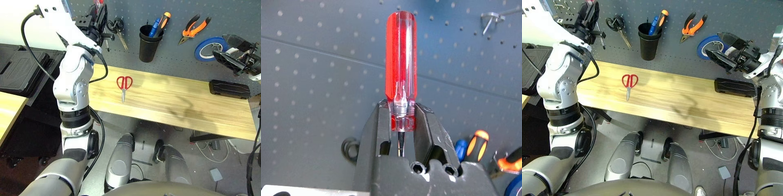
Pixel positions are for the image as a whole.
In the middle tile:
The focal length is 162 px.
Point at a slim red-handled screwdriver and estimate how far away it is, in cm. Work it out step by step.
Location: (400, 61)
Endpoints: (385, 83), (416, 83)
Apparent size = 416 - 385 = 31 px
True size ≈ 2.2 cm
Distance from the camera = focal length × true size / apparent size = 162 × 2.2 / 31 = 11.5 cm
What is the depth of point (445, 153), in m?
0.076
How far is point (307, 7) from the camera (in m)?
0.202
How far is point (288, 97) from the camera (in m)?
0.238
